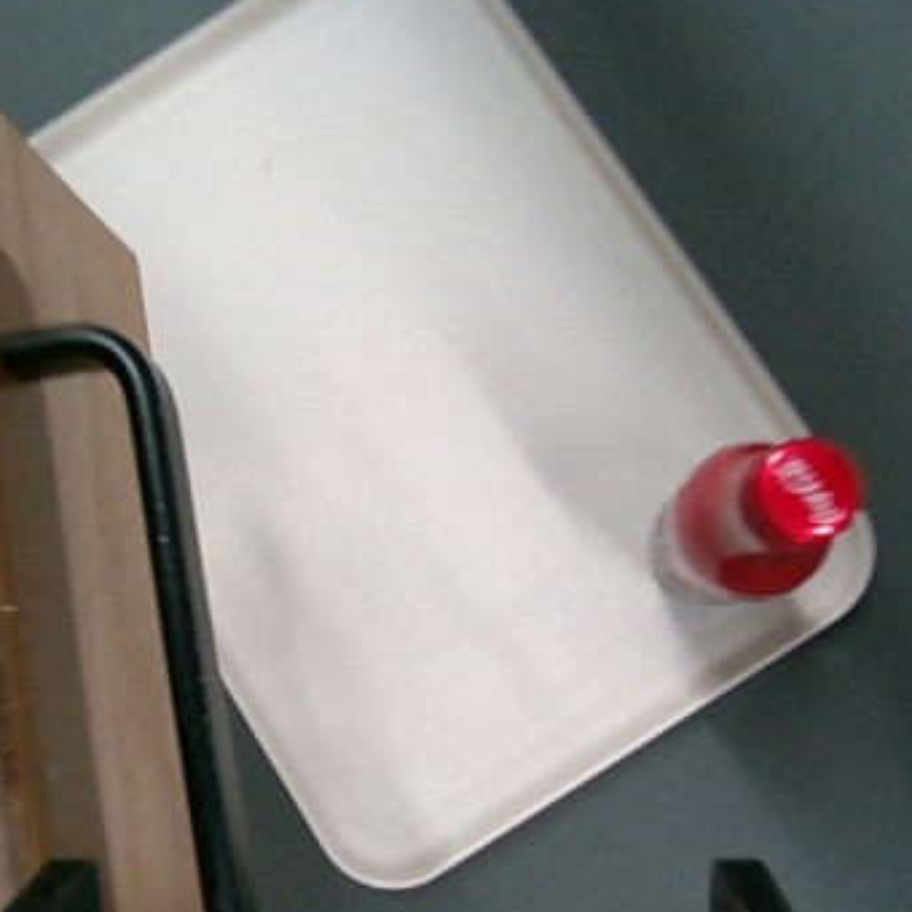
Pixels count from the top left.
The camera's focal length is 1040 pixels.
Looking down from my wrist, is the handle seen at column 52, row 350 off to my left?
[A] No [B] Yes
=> [B] Yes
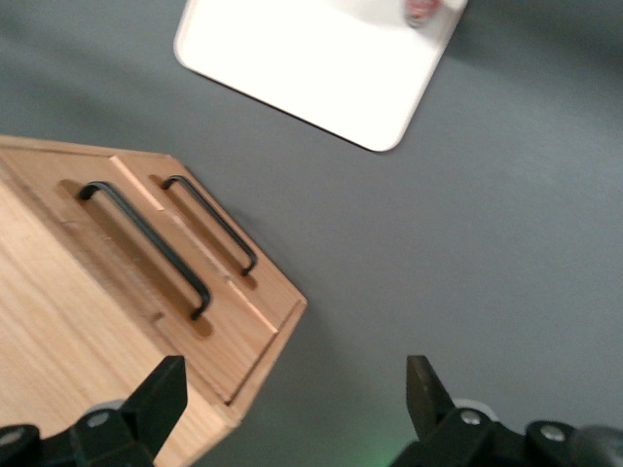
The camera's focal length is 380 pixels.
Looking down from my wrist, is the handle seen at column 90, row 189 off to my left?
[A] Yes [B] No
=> [A] Yes
